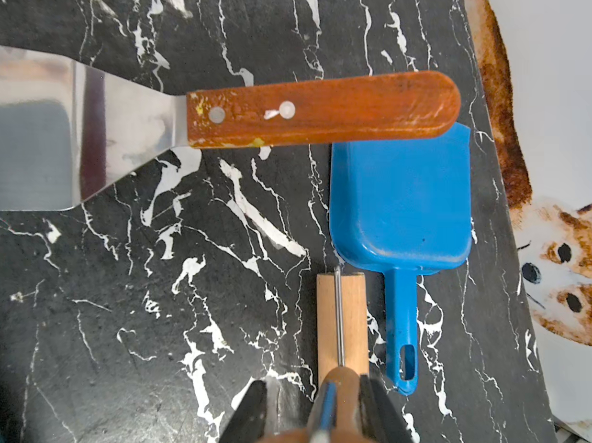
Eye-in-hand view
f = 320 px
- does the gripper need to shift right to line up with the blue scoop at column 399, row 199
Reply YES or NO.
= YES
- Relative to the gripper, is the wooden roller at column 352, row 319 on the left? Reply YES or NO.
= NO
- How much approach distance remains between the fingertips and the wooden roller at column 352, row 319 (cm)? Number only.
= 7.9
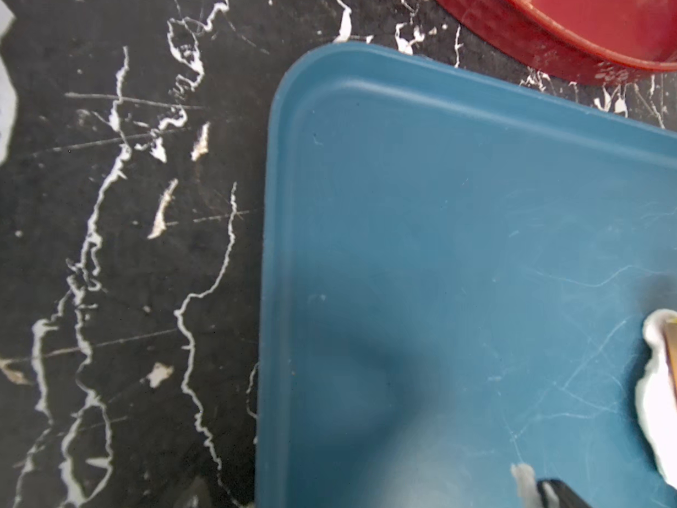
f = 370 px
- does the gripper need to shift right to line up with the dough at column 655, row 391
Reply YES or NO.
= YES
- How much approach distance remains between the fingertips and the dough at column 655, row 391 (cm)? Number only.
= 6.5
